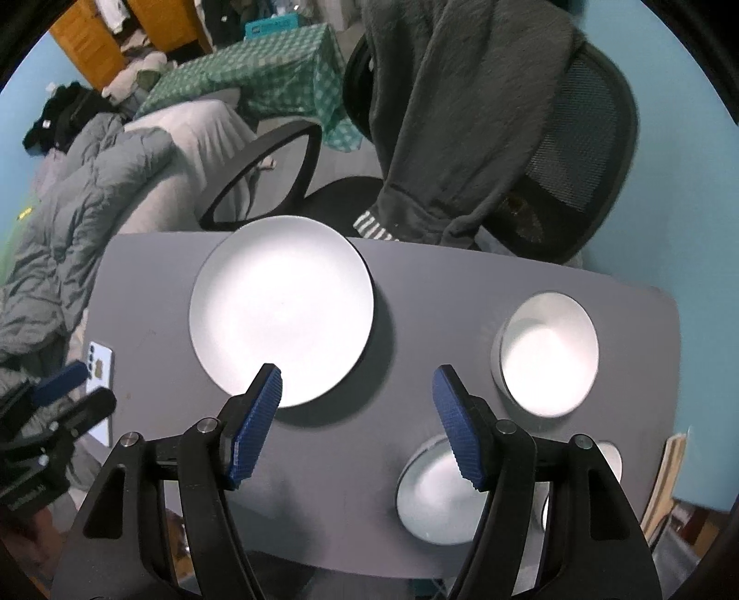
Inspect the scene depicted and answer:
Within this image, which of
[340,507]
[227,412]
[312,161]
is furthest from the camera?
[312,161]

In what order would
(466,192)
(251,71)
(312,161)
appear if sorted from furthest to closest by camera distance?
(251,71) → (312,161) → (466,192)

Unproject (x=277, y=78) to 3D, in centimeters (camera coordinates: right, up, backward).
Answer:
(-37.3, 103.4, -99.7)

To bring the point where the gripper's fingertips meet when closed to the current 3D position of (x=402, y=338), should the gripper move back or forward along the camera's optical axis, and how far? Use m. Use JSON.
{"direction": "forward", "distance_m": 0.139}

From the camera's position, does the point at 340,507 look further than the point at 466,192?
No

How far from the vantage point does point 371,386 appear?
0.260 metres

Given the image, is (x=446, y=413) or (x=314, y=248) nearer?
(x=446, y=413)

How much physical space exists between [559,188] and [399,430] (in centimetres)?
35.5

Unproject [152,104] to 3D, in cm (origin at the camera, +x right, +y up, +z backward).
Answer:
(-112.0, 106.8, -96.1)

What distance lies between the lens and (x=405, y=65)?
11.52 inches

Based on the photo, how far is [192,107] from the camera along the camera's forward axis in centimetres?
76.4

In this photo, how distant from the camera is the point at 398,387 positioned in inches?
10.13

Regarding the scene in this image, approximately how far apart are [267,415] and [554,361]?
270 mm

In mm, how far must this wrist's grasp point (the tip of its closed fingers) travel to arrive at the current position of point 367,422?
147

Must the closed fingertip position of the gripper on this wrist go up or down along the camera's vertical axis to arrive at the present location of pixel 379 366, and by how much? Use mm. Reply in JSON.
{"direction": "down", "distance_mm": 27}

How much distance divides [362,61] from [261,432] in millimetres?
462

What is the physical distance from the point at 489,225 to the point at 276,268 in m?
0.368

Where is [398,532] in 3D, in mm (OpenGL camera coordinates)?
(42, -242, -217)

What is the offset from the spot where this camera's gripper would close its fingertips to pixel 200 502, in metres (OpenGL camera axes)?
(-0.037, -0.010, 0.084)

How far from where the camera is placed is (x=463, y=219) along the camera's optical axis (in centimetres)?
43.7

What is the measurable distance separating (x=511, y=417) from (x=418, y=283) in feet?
0.557

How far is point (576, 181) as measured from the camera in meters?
0.248

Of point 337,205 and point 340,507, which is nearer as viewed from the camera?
point 340,507

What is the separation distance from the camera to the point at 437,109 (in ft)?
1.049

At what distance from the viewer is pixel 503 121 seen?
27.0cm

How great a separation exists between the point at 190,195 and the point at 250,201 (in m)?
0.363

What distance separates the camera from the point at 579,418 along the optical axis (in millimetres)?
225
